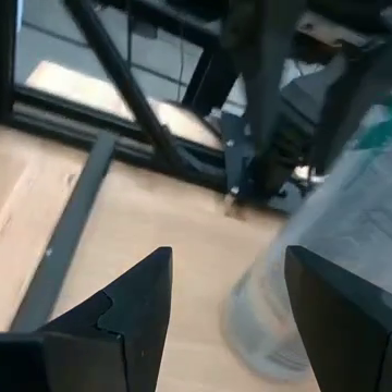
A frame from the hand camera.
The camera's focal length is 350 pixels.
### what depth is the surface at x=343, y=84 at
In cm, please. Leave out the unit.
19.7

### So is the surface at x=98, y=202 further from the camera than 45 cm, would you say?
No.

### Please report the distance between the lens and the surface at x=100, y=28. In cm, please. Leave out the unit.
34.8

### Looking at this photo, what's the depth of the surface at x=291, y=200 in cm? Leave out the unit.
49.4

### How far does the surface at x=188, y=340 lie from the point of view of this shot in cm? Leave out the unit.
16.8

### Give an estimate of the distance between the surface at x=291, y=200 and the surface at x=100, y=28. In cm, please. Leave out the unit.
32.1

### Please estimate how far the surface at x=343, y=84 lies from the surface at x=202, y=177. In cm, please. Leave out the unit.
28.5

